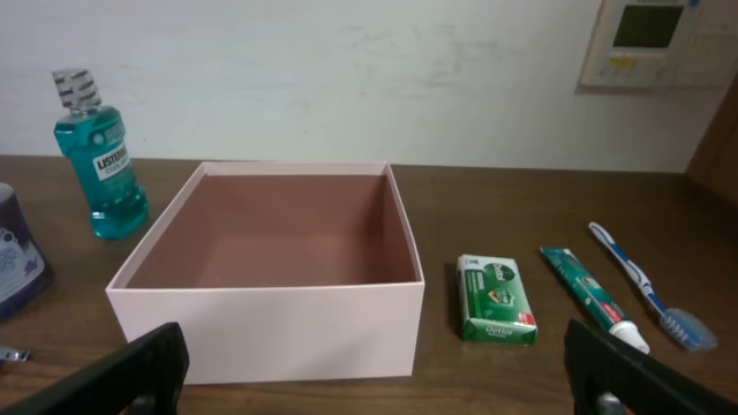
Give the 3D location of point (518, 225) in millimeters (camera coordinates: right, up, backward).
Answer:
(193, -24, -472)

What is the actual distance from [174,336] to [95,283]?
13.68 inches

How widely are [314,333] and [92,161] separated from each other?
0.305 m

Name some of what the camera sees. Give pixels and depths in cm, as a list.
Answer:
- plain white wall (347,81): 56.3 cm
- control panel (652,40): 52.0 cm

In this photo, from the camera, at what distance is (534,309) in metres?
0.344

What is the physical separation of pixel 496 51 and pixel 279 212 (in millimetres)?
387

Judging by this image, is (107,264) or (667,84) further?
(667,84)

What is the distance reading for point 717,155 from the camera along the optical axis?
1.911ft

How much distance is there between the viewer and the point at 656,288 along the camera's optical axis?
1.225 feet

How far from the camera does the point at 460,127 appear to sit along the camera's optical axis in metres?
0.598

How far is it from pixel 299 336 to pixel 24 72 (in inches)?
24.75

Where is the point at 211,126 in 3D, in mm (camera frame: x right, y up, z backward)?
(-247, 129, -599)

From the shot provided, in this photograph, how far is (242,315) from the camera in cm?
23.5

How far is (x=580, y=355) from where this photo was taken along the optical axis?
0.285 ft

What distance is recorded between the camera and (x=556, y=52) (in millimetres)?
540

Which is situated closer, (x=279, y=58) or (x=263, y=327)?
(x=263, y=327)

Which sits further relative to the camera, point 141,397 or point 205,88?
point 205,88

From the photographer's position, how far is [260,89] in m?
0.570
